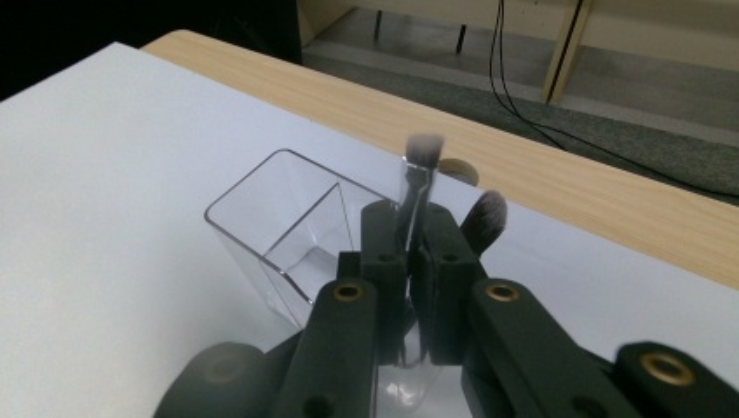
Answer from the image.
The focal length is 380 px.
Order the surface at [187, 244] and the slim makeup brush seen at [415, 185] by distance to the camera: which is closest?
Answer:
the slim makeup brush seen at [415, 185]
What is the true 3D distance from the slim makeup brush seen at [415, 185] to the surface at [54, 288]?
Answer:
33.8 cm
depth of the surface at [54, 288]
Answer:
29.3 cm
I'd like to know which is nearer the camera: the surface at [258, 269] or the surface at [650, 373].
Answer:
the surface at [650, 373]
Please compute the straight-line distance between the surface at [258, 269] and the surface at [685, 211].
Answer:
34.2 cm
